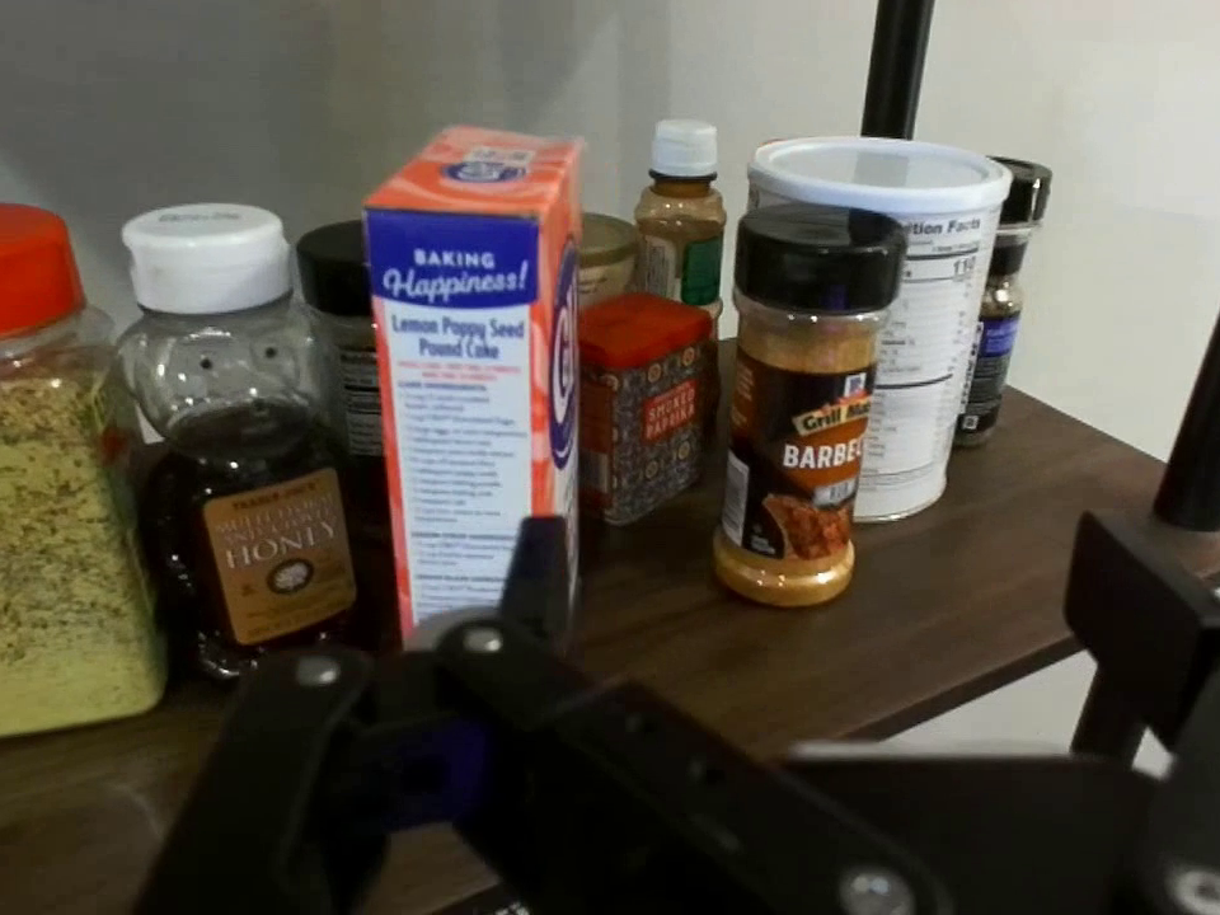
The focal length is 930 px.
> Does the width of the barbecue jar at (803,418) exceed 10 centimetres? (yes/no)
no
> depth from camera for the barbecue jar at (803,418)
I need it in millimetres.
The barbecue jar at (803,418) has a depth from the camera of 310 millimetres.
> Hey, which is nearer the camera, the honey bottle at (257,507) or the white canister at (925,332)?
Of the honey bottle at (257,507) and the white canister at (925,332), the camera is closer to the honey bottle.
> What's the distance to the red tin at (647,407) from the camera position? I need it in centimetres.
The red tin at (647,407) is at a depth of 37.1 centimetres.
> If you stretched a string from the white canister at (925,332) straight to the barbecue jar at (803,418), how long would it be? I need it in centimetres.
The Euclidean distance from the white canister at (925,332) to the barbecue jar at (803,418) measures 8.0 centimetres.
